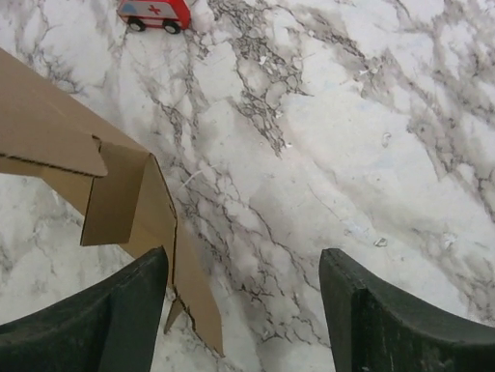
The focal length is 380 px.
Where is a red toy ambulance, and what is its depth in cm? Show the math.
Position in the image: (146, 6)
Edge pixels: (120, 3), (189, 15)
Span in the image = √((189 − 120)² + (15 − 3)²) = 70 px
Physical span ≈ 6.2 cm
Depth = focal length × physical span / span in the image = 380 × 6.2 / 70 = 33.7 cm
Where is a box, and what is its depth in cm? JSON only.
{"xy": [67, 151], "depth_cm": 11.1}
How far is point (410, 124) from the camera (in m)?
0.287
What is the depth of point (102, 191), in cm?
14.1
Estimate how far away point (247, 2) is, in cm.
34.9
